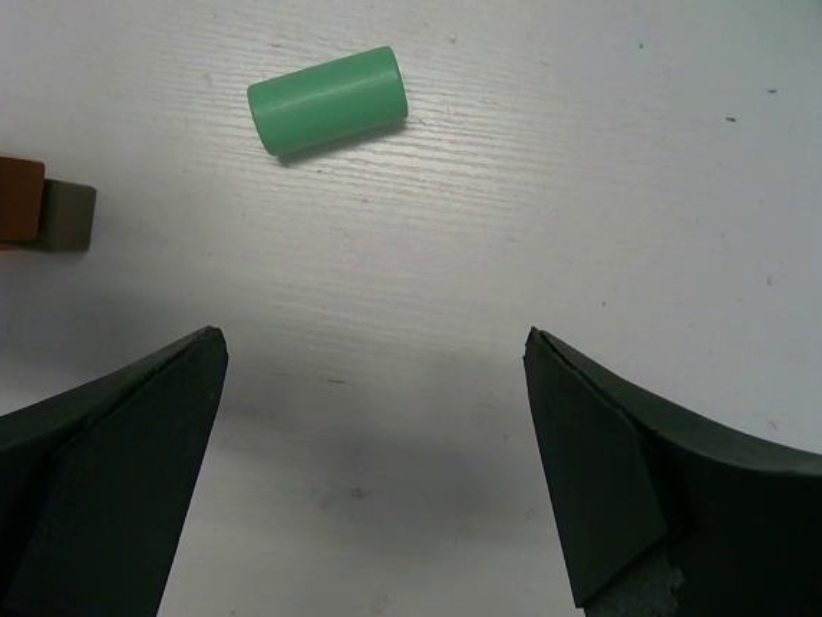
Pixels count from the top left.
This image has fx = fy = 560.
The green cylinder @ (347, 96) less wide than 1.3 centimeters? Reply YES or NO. NO
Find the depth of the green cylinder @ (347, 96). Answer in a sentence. The distance between the camera and the green cylinder @ (347, 96) comes out to 21.7 centimeters.
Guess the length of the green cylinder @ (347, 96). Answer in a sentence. Based on the photo, the length of the green cylinder @ (347, 96) is estimated at 5.8 centimeters.
